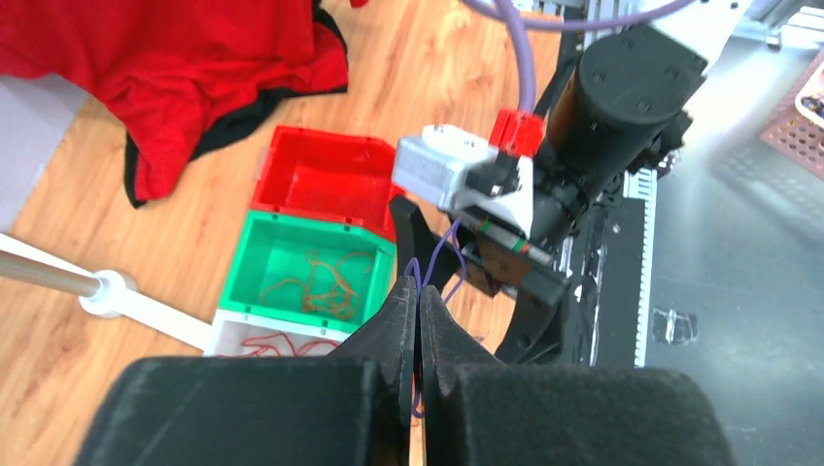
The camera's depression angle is 71°.
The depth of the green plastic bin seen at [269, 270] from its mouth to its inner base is 78 mm.
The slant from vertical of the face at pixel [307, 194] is 89°.
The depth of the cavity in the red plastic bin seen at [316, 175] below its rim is 76 mm.
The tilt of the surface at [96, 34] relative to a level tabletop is 87°.
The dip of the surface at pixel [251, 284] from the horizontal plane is 88°.
